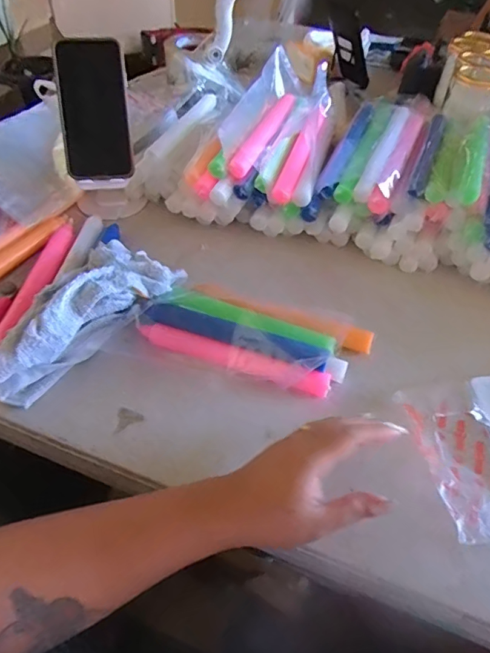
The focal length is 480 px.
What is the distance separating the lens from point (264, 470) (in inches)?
13.60

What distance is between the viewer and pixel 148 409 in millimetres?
458

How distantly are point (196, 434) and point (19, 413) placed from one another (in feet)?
0.542

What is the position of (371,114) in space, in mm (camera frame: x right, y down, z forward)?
(183, -305, 687)

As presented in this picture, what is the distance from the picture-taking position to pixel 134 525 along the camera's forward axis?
33.4cm

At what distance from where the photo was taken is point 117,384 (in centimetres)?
46.7

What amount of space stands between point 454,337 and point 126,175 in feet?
1.459

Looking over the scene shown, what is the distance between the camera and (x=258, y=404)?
17.96 inches

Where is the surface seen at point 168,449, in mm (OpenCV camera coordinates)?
(-70, 113, 437)

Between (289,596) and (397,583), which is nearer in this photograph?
(397,583)

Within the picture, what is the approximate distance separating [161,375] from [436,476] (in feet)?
0.881

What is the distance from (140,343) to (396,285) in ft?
1.006

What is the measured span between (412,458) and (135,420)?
0.254 m

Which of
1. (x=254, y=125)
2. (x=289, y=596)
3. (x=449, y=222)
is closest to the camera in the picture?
(x=449, y=222)

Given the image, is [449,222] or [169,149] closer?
[449,222]

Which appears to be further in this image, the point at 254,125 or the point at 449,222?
the point at 254,125

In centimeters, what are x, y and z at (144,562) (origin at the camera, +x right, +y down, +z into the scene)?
(-6.8, 16.0, 32.1)

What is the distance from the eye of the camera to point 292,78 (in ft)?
2.337

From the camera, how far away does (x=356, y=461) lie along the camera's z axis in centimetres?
42.2

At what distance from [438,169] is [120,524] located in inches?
20.21

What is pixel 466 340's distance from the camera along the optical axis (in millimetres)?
512

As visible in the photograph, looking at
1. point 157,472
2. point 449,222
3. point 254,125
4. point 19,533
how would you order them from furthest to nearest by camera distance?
point 254,125 → point 449,222 → point 157,472 → point 19,533

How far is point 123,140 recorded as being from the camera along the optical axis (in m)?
0.608
